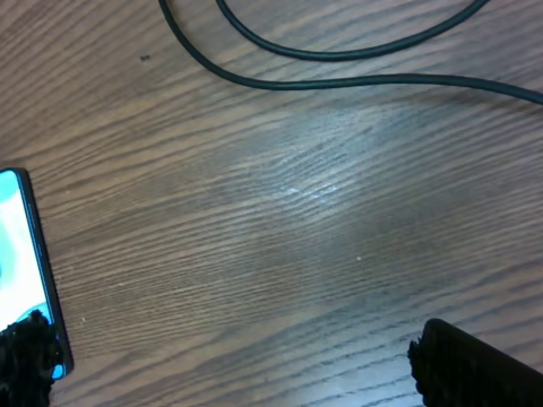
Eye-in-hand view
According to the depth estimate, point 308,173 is 216 millimeters from the camera.
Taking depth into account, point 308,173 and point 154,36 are 133 millimeters apart.
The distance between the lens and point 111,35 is 238 millimeters.
